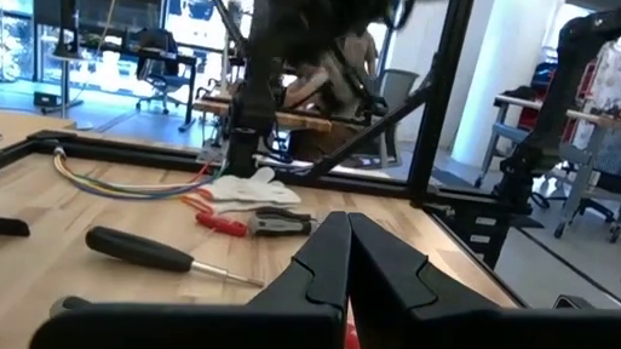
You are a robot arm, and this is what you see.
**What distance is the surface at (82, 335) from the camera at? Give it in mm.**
36

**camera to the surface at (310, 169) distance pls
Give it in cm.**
79.9

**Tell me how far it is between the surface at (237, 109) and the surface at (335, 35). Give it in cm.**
37.7

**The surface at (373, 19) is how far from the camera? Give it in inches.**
14.1

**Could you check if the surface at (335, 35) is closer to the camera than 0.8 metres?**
Yes.

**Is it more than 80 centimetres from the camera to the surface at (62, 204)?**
No.

